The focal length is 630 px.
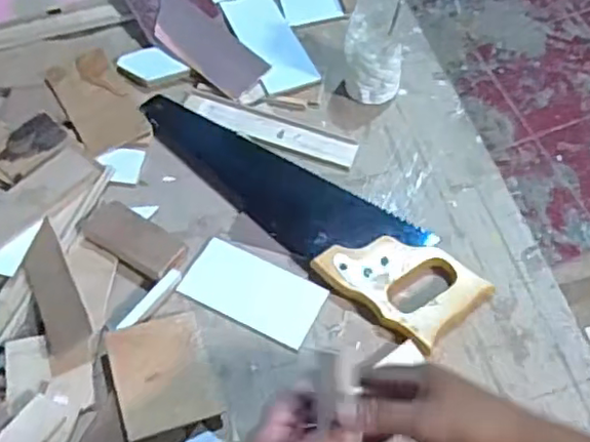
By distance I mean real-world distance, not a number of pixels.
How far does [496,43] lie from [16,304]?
4.039 feet

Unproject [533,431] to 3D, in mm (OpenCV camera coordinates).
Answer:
(143, 126, 370)

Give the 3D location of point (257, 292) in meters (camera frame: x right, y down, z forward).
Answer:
(-0.035, 0.069, 0.618)

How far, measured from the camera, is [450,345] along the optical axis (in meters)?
0.574

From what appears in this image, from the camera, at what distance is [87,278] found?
621mm

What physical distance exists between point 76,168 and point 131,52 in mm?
178

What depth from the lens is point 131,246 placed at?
0.627 m

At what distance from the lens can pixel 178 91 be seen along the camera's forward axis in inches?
28.71

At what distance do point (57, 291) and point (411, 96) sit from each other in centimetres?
42.1

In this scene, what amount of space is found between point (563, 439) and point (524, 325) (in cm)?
22.4

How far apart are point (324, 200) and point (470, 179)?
159 mm

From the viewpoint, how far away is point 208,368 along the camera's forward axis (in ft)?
1.877

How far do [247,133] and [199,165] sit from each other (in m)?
0.061

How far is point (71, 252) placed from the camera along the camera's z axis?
2.099ft

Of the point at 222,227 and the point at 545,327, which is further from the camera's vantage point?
the point at 222,227

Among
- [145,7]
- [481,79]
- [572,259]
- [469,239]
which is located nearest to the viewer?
[469,239]

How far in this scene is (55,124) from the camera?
702mm

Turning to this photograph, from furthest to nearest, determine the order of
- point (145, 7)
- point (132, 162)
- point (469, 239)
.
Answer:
1. point (145, 7)
2. point (132, 162)
3. point (469, 239)

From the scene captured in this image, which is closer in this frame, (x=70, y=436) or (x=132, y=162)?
(x=70, y=436)

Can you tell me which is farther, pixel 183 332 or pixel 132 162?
pixel 132 162

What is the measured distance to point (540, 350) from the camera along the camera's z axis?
22.24 inches

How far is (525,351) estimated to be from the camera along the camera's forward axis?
1.853 feet

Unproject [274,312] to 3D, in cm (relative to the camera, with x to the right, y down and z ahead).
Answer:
(-1.8, 8.6, 60.4)
